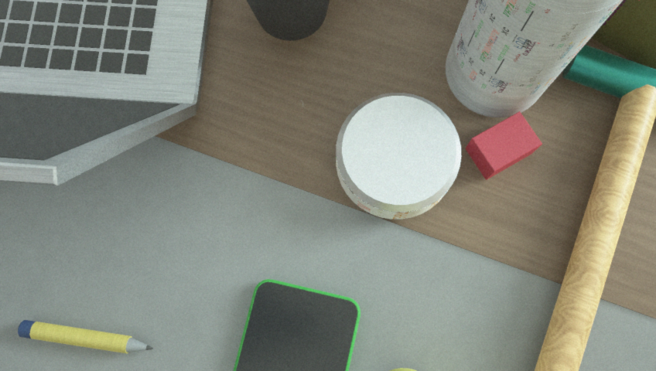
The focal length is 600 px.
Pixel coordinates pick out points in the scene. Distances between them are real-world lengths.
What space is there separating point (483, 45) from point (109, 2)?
28.3cm

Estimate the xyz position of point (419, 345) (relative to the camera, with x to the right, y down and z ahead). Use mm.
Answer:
(62, 109, 410)

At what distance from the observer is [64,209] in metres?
0.436

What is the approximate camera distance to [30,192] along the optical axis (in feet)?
1.443

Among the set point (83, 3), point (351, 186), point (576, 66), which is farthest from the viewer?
point (83, 3)

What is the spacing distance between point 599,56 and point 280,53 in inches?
9.13

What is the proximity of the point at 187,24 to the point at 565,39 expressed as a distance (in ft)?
0.891

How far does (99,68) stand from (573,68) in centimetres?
34.7

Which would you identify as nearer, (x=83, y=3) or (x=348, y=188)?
(x=348, y=188)

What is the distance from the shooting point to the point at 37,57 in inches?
17.70

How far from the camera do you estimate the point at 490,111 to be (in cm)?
43.7

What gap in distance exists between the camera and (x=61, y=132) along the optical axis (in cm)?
30.2

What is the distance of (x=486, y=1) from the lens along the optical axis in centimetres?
33.7

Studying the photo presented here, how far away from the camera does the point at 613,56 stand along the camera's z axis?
43.0cm

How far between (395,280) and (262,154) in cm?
13.3

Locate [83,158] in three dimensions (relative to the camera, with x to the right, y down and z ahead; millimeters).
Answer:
(-106, -12, 261)

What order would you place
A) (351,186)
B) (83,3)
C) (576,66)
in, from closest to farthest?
(351,186) < (576,66) < (83,3)

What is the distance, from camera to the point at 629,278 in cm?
41.6

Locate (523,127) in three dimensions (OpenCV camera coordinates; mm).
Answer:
(136, -40, 417)

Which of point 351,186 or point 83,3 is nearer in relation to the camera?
point 351,186

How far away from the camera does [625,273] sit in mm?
417

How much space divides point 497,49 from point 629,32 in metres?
0.139
